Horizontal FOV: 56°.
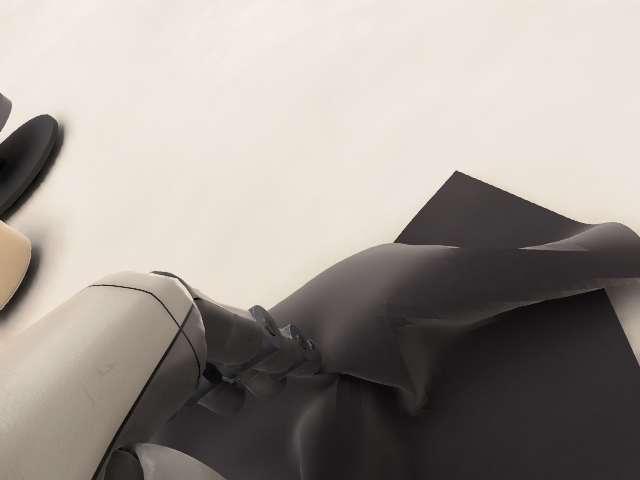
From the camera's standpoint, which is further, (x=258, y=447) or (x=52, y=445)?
(x=258, y=447)

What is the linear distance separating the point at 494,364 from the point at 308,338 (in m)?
0.070

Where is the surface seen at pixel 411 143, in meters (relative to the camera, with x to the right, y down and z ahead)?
(0.048, -0.051, 0.315)

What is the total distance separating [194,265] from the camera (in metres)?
0.366

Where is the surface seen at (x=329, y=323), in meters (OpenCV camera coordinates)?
(0.004, 0.031, 0.225)

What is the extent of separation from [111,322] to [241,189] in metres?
0.275

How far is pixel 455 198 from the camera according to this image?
0.276m

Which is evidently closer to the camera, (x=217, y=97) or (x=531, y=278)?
(x=531, y=278)

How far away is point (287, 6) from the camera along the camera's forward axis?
489 millimetres

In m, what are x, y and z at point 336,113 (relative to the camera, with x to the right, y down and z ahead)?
(0.010, -0.078, 0.368)

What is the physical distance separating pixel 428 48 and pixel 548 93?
0.094 metres

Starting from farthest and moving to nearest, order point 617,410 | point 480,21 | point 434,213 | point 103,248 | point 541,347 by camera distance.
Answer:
point 103,248, point 480,21, point 434,213, point 541,347, point 617,410

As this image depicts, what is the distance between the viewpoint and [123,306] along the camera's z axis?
0.117 metres

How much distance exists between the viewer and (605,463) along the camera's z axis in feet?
0.606

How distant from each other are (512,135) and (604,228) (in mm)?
87

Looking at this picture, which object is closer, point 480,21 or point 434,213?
point 434,213

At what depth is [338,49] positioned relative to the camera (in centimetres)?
40.7

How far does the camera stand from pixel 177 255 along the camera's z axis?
15.06 inches

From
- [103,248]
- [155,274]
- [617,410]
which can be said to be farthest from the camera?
[103,248]

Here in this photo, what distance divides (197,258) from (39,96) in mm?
510

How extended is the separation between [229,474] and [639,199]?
0.191 meters

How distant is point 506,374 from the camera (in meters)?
0.218

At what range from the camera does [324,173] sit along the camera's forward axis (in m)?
0.343
